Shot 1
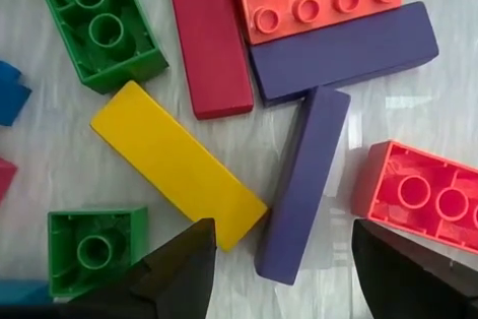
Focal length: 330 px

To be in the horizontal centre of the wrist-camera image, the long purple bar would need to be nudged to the left.
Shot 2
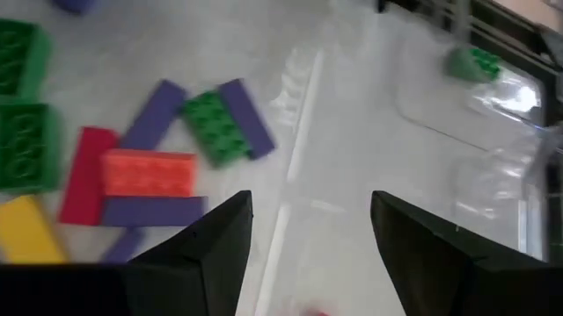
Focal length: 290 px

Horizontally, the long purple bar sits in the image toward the left.
